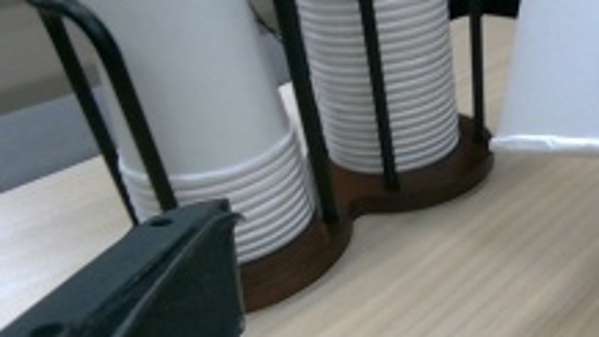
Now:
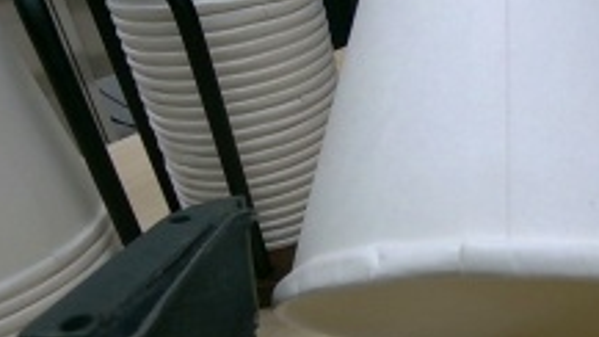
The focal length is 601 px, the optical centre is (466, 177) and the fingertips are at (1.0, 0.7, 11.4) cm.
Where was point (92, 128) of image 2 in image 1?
[300, 64]
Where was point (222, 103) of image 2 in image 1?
[379, 55]
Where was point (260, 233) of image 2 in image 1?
[393, 158]
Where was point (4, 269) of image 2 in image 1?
[240, 156]
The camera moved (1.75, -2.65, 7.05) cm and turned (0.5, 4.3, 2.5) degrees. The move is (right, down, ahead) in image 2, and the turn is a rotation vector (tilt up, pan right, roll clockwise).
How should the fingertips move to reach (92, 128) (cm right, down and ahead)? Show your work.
Same point in image 1: (300, 64)
Lens distortion: small
With the camera's turn undone = (300, 64) rotated by (-0.5, -4.3, -2.5) degrees = (246, 75)
Shift in x = 246 − 92 = 154 px
Pixels from centre = 246 − 466 = -220 px
Depth = (focal length × move right − pixels from centre × move ahead) ÷ shift = (601 × 1.75 − (-220) × 7.05) ÷ 154 = (1051.75 − (-1551)) ÷ 154 = 2602.75 ÷ 154 = 16.9 cm
Right of the camera = (x − centre x) × depth ÷ focal length = (92 − 466) × 16.9 ÷ 601 = -10.5 cm
Down from the camera = (y − centre y) × depth ÷ focal length = (128 − 177) × 16.9 ÷ 601 = -1.4 cm
Offset = (right, down, depth) − fingertips = (-10.5, -1.4, 16.9) − (1.0, 0.7, 11.4) = (-11.5, -2.1, 5.5) cm
Between the fingers? no
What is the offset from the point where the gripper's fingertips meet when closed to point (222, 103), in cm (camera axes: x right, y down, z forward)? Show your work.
Same point in image 1: (379, 55)
Lens distortion: small
With the camera's turn undone = (379, 55) rotated by (-0.5, -4.3, -2.5) degrees = (327, 64)
Shift in x = 327 − 222 = 105 px
Pixels from centre = 327 − 466 = -139 px
Depth = (focal length × move right − pixels from centre × move ahead) ÷ shift = (601 × 1.75 − (-139) × 7.05) ÷ 105 = (1051.75 − (-979.95)) ÷ 105 = 2031.7 ÷ 105 = 19.3 cm
Right of the camera = (x − centre x) × depth ÷ focal length = (222 − 466) × 19.3 ÷ 601 = -7.8 cm
Down from the camera = (y − centre y) × depth ÷ focal length = (103 − 177) × 19.3 ÷ 601 = -2.4 cm
Offset = (right, down, depth) − fingertips = (-7.8, -2.4, 19.3) − (1.0, 0.7, 11.4) = (-8.8, -3.1, 7.9) cm
Between the fingers? no
